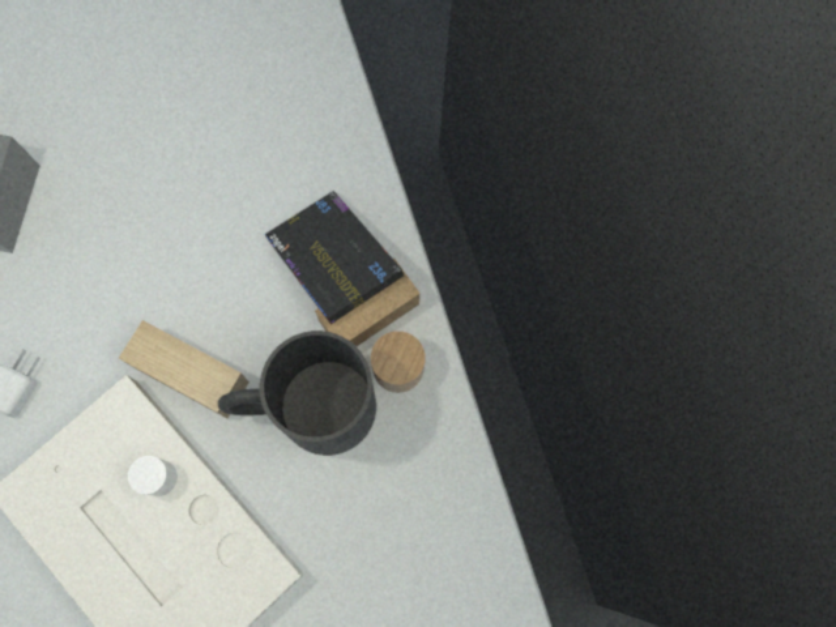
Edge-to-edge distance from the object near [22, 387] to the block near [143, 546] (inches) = 1.5 in
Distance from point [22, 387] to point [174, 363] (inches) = 4.8 in
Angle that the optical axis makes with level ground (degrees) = 75°
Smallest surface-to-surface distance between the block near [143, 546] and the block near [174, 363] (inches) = 0.3 in
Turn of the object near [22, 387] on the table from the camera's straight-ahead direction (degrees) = 23°
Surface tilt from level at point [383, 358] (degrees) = 0°
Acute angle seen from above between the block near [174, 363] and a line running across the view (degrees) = 28°
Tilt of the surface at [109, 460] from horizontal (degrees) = 0°
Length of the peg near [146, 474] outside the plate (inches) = 1.3 in
